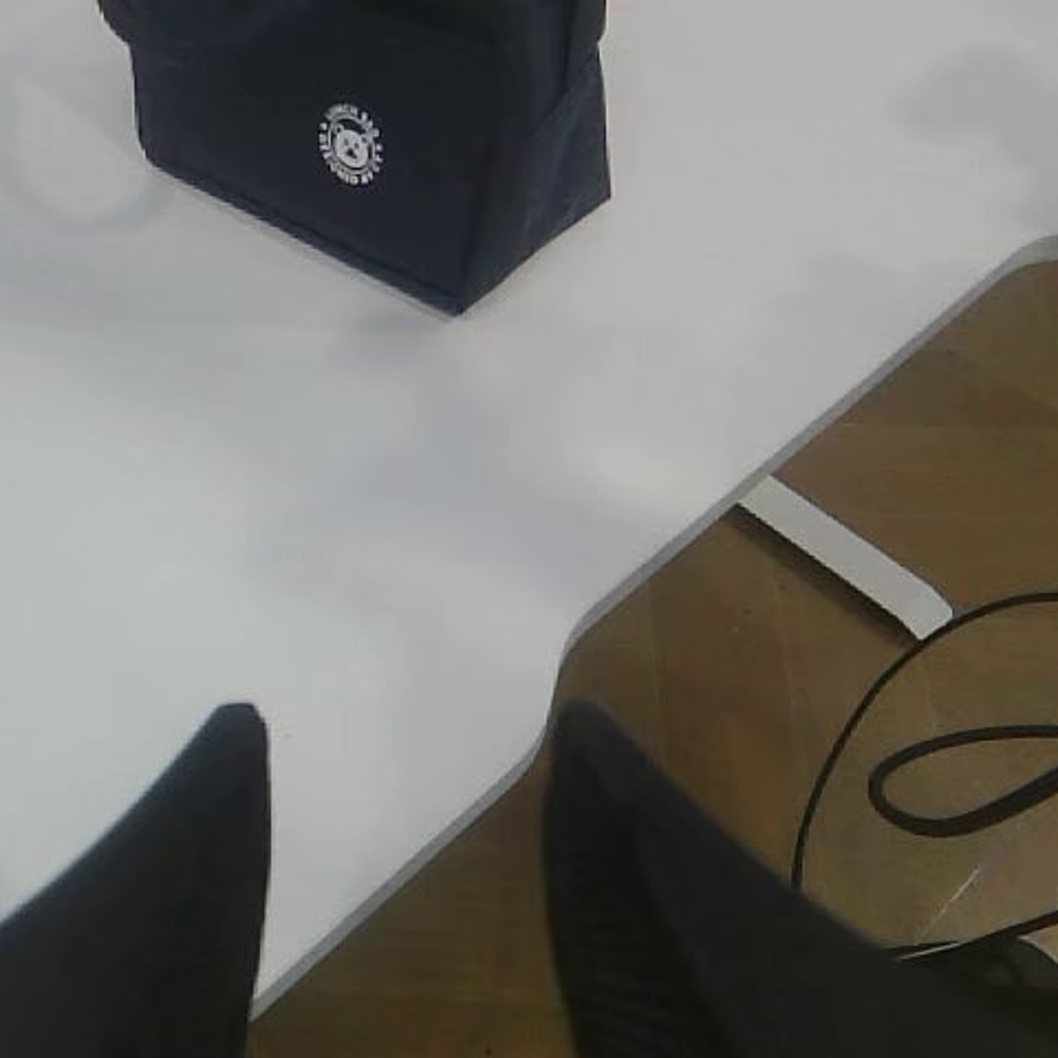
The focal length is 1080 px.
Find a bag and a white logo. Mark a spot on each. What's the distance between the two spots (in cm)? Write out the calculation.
Bag: at (422, 137), depth: about 44.7 cm
White logo: at (349, 137), depth: about 46.9 cm
Gap in the image plane: about 3.1 cm
Depth gap = 46.9 - 44.7 = 2.2 cm
Distance = sqrt(gap in the image plane^2 + depth gap^2) = sqrt(3.1^2 + 2.2^2) = 3.8 cm
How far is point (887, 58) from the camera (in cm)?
63.4
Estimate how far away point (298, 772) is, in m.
0.363
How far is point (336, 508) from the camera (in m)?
0.435
